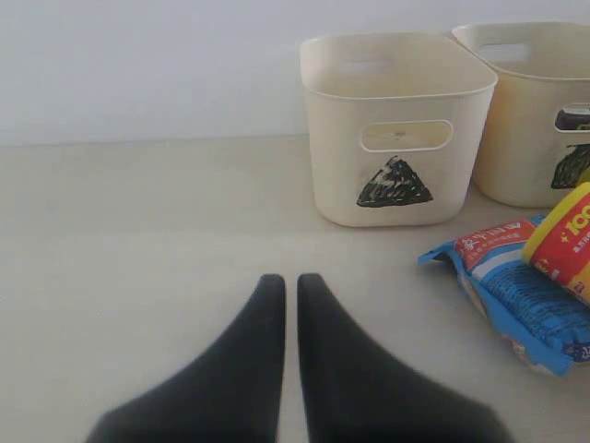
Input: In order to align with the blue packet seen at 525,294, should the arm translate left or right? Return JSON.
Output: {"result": "right"}
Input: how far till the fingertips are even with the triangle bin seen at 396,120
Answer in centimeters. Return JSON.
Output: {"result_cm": 28.1}
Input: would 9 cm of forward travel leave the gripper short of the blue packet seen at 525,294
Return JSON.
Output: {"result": true}
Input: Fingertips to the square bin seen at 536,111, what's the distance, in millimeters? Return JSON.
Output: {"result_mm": 382}
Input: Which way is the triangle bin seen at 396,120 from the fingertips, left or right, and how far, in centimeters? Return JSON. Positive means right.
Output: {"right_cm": 8.5}
